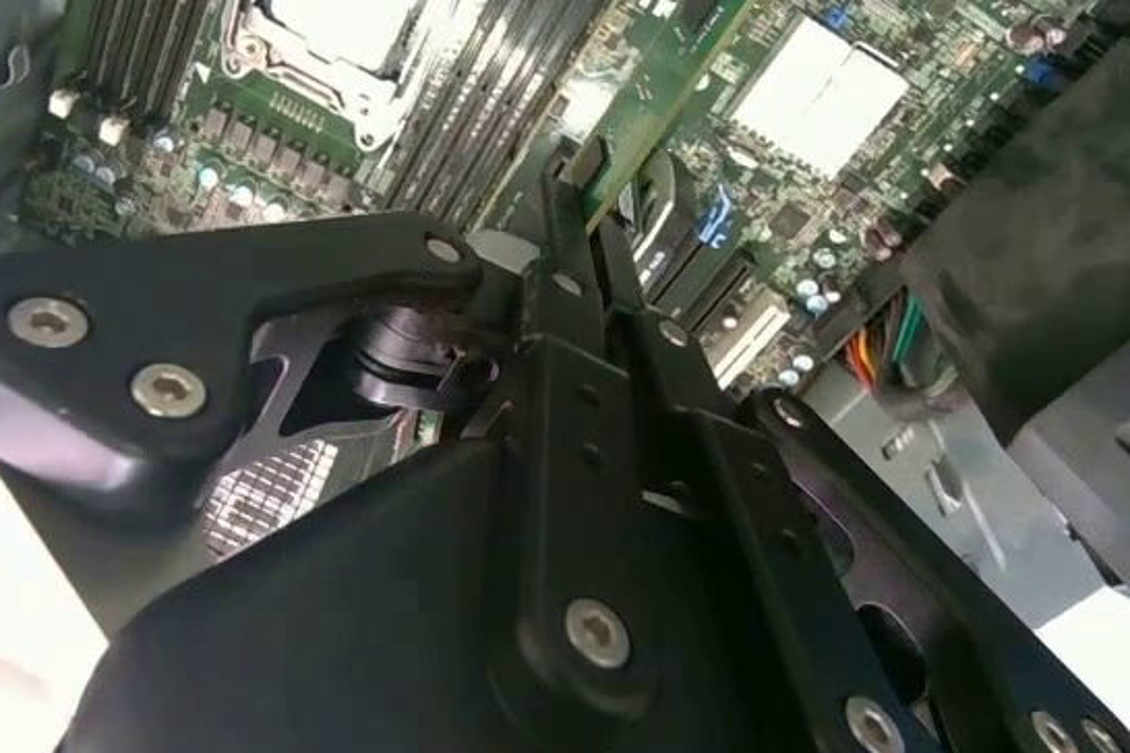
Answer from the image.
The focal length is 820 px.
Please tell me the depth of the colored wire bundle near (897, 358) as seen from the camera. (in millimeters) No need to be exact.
The z-distance from the camera to the colored wire bundle near (897, 358) is 288 mm.
